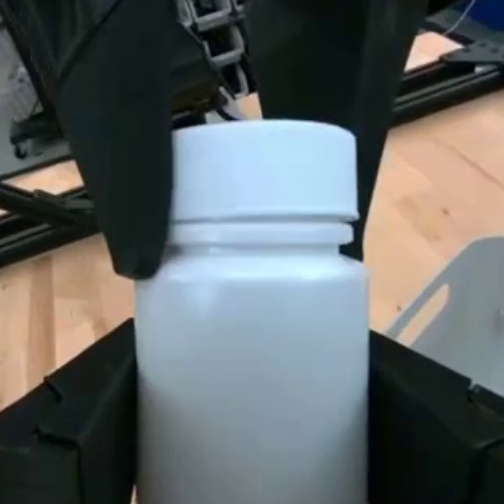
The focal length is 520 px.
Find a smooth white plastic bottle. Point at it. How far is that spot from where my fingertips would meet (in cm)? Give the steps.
Where the fingertips would meet: at (236, 338), depth ≈ 10.9 cm
Smooth white plastic bottle: at (251, 305), depth ≈ 7.4 cm
Forward = object depth − fingertip depth = 7.4 − 10.9 = -3.5 cm
Right of the fingertips ≈ -0.1 cm
Down from the fingertips ≈ -1.1 cm
Total distance = √(forward² + right² + down²) = √((-3.5)² + (-0.1)² + (-1.1)²) = 3.7 cm
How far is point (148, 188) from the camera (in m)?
0.080
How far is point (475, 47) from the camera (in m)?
0.604
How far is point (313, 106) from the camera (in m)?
0.118
